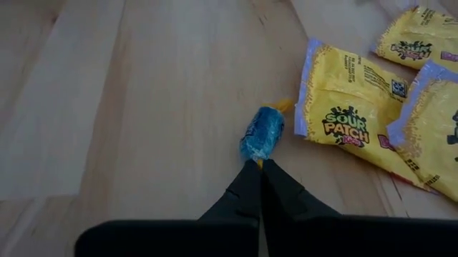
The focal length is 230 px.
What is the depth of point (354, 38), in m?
0.173
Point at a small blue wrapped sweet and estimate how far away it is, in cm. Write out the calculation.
Position in the image: (261, 133)
Endpoints: (252, 120), (280, 136)
Span in the image = sqrt((280 - 252)^2 + (136 - 120)^2) = 32 px
Physical span: about 1.6 cm
Distance = focal length * physical span / span in the image = 230 * 1.6 / 32 = 11.5 cm
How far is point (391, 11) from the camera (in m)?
0.195
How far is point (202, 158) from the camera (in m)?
0.116
